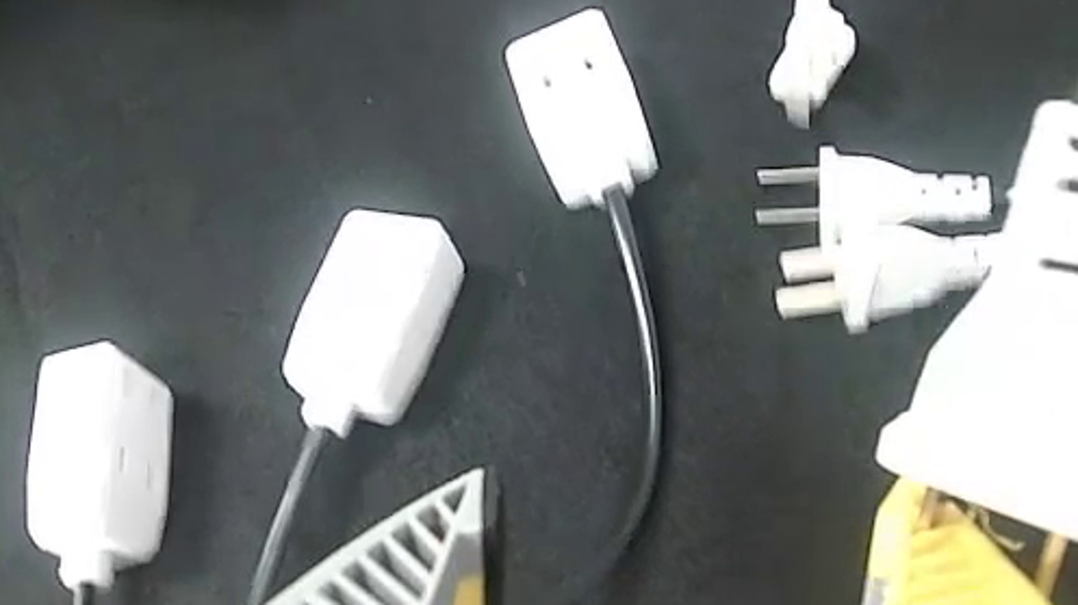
Question: Okay, and how long is the white socket block at (100, 423) in meters? No need to be exact.
Answer: 0.07 meters

